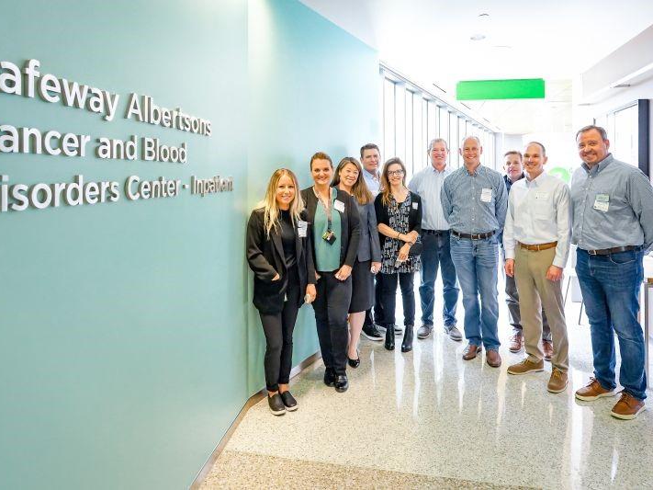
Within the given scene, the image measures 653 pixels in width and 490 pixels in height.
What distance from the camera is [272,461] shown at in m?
2.55

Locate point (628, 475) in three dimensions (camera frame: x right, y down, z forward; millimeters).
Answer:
(1533, 1171, 2424)

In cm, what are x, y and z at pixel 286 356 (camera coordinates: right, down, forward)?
(-27, 75, 315)

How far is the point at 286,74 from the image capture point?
135 inches

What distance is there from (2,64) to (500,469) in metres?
2.70

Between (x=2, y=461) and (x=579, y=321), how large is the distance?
5349 mm

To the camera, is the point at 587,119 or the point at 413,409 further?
the point at 587,119

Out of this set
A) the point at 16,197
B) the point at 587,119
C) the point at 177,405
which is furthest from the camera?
the point at 587,119

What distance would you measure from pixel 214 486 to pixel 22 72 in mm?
2004

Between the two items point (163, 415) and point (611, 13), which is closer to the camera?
point (163, 415)

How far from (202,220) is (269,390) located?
4.50ft

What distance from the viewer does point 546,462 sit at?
253 centimetres

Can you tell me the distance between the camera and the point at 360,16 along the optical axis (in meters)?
4.18

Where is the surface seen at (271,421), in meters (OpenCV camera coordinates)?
(-0.35, 1.13, 3.00)

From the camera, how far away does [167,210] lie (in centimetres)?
199

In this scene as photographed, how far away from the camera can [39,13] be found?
49.2 inches

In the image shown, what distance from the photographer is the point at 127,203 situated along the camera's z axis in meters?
1.69

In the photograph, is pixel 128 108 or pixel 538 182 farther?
pixel 538 182

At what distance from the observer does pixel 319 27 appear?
3.94 m

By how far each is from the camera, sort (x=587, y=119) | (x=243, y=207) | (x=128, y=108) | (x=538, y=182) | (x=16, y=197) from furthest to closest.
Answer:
(x=587, y=119)
(x=538, y=182)
(x=243, y=207)
(x=128, y=108)
(x=16, y=197)

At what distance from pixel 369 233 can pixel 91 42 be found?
265cm

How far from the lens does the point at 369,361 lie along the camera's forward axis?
13.2 ft

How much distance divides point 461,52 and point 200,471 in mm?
5388
